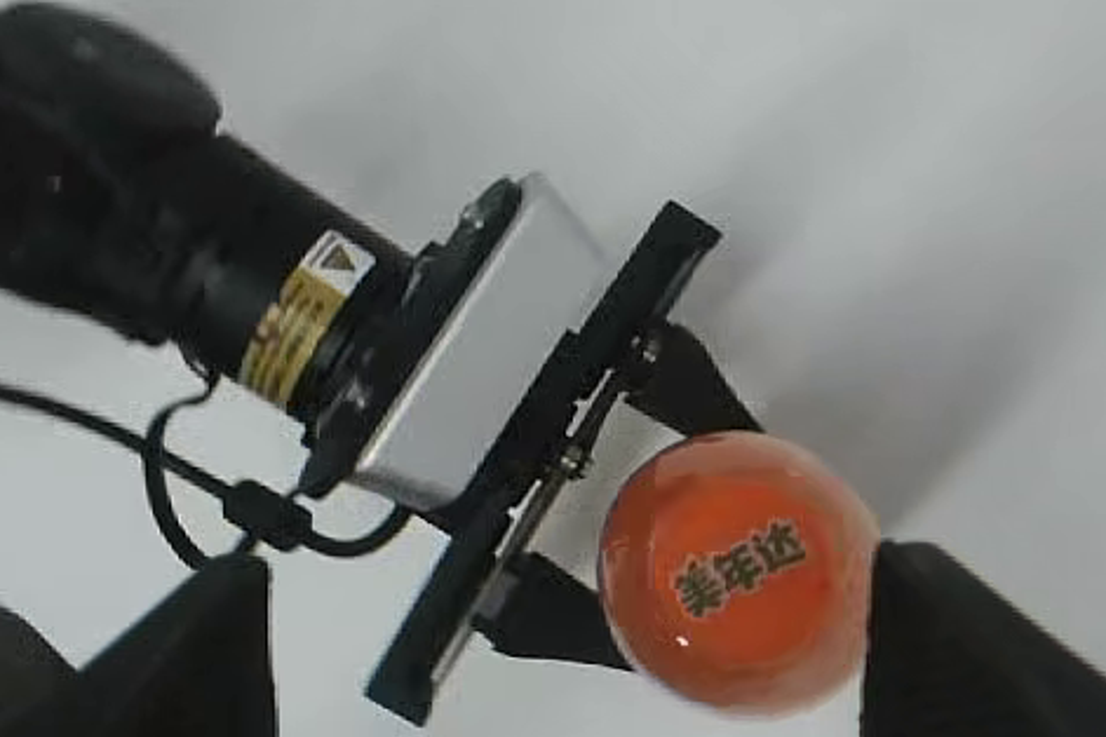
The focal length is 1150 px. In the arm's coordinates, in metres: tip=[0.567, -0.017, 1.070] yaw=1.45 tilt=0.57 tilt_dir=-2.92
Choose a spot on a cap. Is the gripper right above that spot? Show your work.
Cap: at (738, 571)
Where the gripper would land: (653, 596)
Gap right in the picture ≈ 0.014 m
Gap up in the picture ≈ 0.005 m
Picture right, in the arm's axes = (cos(yaw), sin(yaw)) = (cos(1.45), sin(1.45)) = (0.121, 0.993)
Picture up, in the arm's axes = (-sin(yaw), cos(yaw)) = (-0.993, 0.121)
Move = gap right × picture right + gap up × picture up = 0.014 × (0.121, 0.993) + 0.005 × (-0.993, 0.121) = (-0.003, 0.015) m
Target = tip + move = (0.567, -0.017) + (-0.003, 0.015) = (0.564, -0.002) m
Distance to move = √((-0.003)² + 0.015²) = 0.015 m
Lined up (within 0.02 m)? 0.015 < 0.02, so yes
